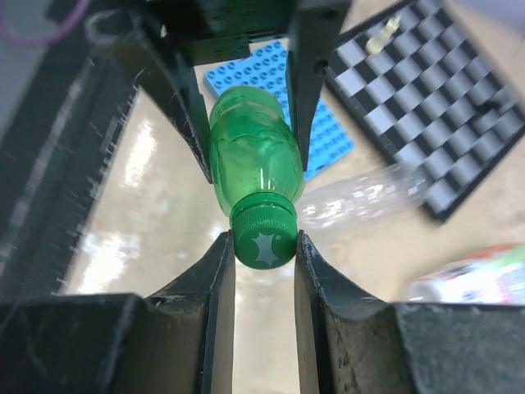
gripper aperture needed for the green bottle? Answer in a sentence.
From the image, the width of the green bottle is estimated at 50 mm.

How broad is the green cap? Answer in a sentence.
The width across the green cap works out to 28 mm.

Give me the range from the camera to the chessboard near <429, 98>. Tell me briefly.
The scene depth at the chessboard near <429, 98> is 508 mm.

